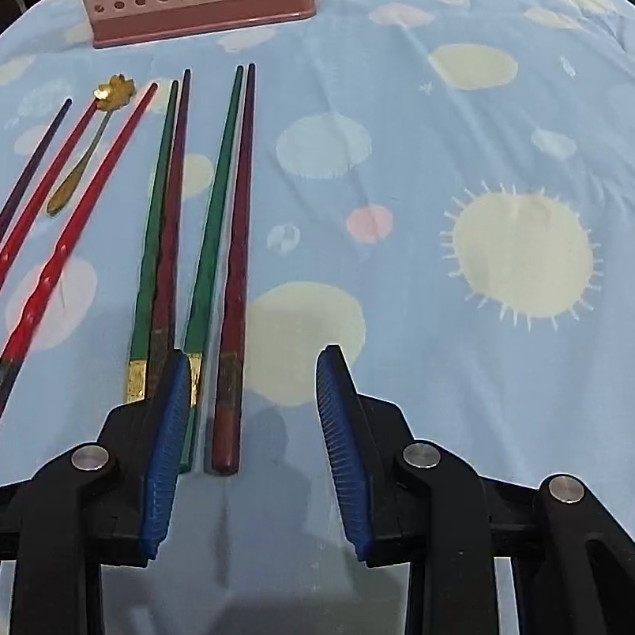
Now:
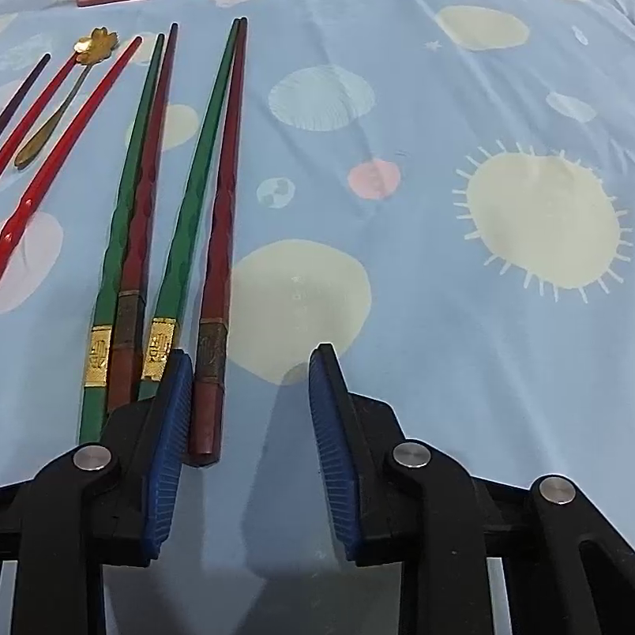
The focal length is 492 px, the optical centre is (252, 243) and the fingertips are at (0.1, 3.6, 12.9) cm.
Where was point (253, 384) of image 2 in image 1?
[266, 408]
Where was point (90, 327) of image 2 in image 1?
[127, 361]
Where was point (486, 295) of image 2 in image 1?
[466, 328]
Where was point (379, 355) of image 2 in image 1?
[372, 382]
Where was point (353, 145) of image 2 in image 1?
[351, 192]
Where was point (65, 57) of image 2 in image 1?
[86, 103]
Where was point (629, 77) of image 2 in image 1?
[614, 108]
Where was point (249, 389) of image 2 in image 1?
[263, 413]
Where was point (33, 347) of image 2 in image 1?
[76, 379]
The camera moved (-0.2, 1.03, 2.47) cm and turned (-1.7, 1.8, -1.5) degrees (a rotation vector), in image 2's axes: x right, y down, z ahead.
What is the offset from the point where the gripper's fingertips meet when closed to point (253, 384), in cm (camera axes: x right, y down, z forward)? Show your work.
Match in image 1: (266, 408)
Lens distortion: small
With the camera's turn undone = (266, 408) rotated by (1.7, -1.8, 1.5) degrees = (246, 392)
Shift in y = 392 − 384 = 8 px, too small to triangulate
Depth by eye ≈ 12.6 cm
Right of the camera = (x − centre x) × depth ÷ focal length = (253 − 252) × 12.6 ÷ 492 = 0.0 cm
Down from the camera = (y − centre y) × depth ÷ focal length = (384 − 243) × 12.6 ÷ 492 = 3.6 cm
Offset = (right, down, depth) − fingertips = (0.0, 3.6, 12.6) − (0.1, 3.6, 12.9) = (-0.1, 0.0, -0.3) cm
Would the fingertips close on that exact spot? yes
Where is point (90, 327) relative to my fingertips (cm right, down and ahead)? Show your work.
Match in image 1: (127, 361)
Lens distortion: small
With the camera's turn undone = (127, 361) rotated by (1.7, -1.8, 1.5) degrees = (108, 343)
Shift in x = 108 − 90 = 18 px
Pixels from centre = 108 − 252 = -144 px
Depth = (focal length × move right − pixels from centre × move ahead) ÷ shift = (492 × (-0.2) − (-144) × 2.47) ÷ 18 = (-98.4 − (-355.68)) ÷ 18 = 257.28 ÷ 18 = 14.3 cm
Right of the camera ≈ -5.0 cm
Down from the camera ≈ 2.6 cm
Offset = (right, down, depth) − fingertips = (-5.0, 2.6, 14.3) − (0.1, 3.6, 12.9) = (-5.1, -1.0, 1.4) cm
Would the fingertips close on that exact spot? no
